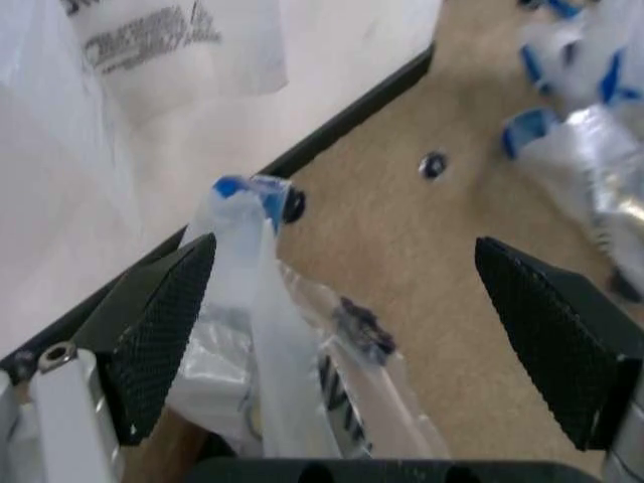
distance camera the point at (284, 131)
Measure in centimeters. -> about 52.9 cm
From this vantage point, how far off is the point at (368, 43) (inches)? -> about 20.9 in
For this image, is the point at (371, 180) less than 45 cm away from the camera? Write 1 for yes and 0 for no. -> 0
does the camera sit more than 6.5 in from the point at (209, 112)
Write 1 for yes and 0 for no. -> 1
